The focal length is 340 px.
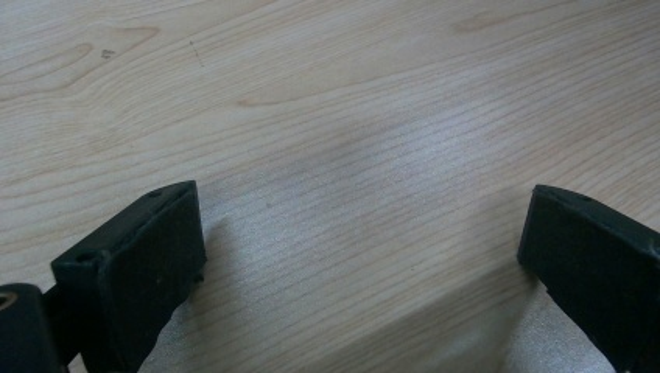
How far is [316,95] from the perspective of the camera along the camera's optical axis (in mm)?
158

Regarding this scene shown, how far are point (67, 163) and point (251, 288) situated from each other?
11.1cm

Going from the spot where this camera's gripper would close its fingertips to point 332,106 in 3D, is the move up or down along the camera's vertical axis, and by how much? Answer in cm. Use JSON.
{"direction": "up", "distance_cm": 4.4}

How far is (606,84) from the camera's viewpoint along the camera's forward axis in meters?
0.139

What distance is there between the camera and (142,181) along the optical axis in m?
0.148

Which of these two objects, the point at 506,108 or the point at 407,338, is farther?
the point at 506,108

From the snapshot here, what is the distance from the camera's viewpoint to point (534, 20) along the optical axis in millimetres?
162

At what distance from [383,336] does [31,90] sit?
0.720 ft

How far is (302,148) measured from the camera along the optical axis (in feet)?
0.465

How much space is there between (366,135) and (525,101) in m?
0.067

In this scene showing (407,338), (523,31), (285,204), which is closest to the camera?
(407,338)

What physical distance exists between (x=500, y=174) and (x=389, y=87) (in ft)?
0.198

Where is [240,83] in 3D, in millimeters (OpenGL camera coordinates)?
(-46, 54, -174)

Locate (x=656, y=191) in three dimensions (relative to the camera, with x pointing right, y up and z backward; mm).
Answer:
(110, -2, -114)

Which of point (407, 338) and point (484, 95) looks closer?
point (407, 338)

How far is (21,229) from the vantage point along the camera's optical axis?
0.131 meters

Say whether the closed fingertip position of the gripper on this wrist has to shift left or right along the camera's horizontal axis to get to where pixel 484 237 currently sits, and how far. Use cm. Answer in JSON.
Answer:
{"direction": "right", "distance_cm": 4.2}

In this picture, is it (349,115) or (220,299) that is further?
(349,115)

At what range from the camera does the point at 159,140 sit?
0.162 metres

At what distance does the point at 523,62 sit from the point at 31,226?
0.217m

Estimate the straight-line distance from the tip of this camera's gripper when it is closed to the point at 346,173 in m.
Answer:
0.022

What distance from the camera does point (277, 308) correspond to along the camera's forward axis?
0.109 meters

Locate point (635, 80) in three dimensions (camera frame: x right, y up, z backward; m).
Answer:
(0.126, 0.044, -0.138)

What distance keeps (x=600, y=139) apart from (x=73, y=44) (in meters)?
0.280

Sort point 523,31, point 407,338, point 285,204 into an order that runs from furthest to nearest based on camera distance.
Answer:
1. point 523,31
2. point 285,204
3. point 407,338

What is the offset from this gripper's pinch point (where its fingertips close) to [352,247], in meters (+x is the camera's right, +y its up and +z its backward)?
(-0.002, -0.014, -0.003)

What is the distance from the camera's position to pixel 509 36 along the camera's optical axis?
6.25 inches
